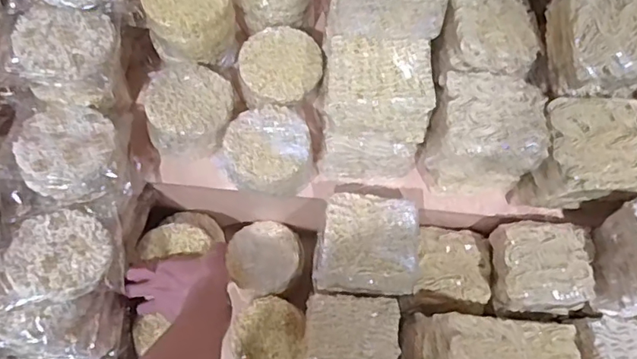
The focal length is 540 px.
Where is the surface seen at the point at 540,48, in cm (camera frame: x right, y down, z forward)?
(28.2, -16.7, 68.5)

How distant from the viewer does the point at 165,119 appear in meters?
0.71

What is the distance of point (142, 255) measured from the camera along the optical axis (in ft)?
2.49

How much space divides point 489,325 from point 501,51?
34.2 cm

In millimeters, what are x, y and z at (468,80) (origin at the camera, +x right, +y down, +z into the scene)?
(184, -121, 659)

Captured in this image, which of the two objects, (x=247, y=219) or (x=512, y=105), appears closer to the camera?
(x=512, y=105)

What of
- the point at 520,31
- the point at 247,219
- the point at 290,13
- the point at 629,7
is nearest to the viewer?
the point at 629,7

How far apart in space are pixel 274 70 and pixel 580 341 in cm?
57.1

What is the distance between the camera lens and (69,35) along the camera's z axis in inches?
26.52

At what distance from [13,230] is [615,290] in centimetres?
75.0

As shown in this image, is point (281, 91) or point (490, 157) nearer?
point (490, 157)

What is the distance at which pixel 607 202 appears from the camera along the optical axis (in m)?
0.70

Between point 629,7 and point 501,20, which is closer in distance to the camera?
point 629,7

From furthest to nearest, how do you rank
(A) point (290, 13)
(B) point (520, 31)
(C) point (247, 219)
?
(C) point (247, 219) → (A) point (290, 13) → (B) point (520, 31)

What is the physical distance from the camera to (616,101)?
2.152 ft

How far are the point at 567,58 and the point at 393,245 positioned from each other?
304 millimetres

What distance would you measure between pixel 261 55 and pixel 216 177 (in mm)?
183

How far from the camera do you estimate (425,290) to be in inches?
29.95

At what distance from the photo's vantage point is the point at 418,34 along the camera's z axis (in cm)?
64.6

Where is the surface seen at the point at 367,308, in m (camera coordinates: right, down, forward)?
(0.067, 0.175, 0.739)

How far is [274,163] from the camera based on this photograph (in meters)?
0.70

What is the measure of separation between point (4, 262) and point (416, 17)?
54.4cm

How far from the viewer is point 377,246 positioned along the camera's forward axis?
687 millimetres
